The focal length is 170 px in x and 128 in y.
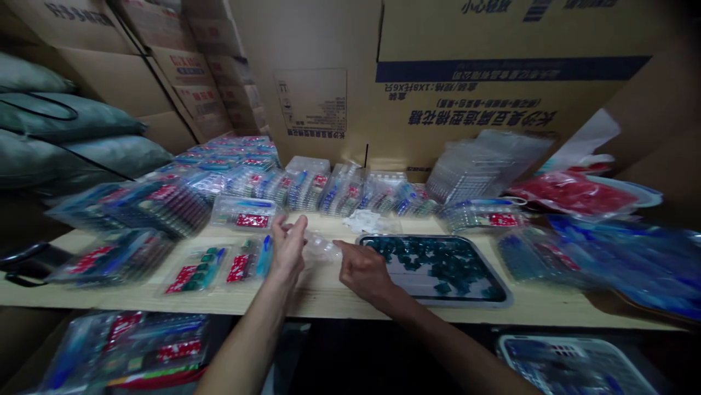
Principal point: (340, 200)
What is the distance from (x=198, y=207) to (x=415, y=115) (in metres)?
0.795

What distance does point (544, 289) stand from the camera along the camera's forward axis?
0.355 m

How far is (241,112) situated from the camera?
1830mm

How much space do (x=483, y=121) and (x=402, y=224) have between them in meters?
0.500

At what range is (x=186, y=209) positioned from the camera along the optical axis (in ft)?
1.667

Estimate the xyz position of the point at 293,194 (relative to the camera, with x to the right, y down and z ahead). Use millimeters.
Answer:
(-145, -23, 540)

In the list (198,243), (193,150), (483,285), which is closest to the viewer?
(483,285)

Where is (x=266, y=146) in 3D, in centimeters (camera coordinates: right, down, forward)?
(-38.4, -36.7, 90.7)

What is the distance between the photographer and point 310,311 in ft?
1.127

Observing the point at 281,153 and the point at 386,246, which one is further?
the point at 281,153

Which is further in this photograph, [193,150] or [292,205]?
[193,150]

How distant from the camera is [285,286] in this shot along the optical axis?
268 millimetres

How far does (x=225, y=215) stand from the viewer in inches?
17.97

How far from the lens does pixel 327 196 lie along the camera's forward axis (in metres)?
0.511

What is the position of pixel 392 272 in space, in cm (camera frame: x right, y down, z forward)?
(12.4, 22.8, 41.3)

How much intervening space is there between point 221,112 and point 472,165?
6.906 feet

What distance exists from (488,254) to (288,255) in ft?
1.636

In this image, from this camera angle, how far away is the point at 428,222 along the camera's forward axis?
55.4 centimetres

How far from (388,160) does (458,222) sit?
0.390m

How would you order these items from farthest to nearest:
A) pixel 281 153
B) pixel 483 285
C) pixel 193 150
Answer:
1. pixel 193 150
2. pixel 281 153
3. pixel 483 285

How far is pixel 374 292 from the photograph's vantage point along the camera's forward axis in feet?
0.839

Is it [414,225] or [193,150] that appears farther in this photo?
[193,150]

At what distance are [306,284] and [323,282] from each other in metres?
0.040
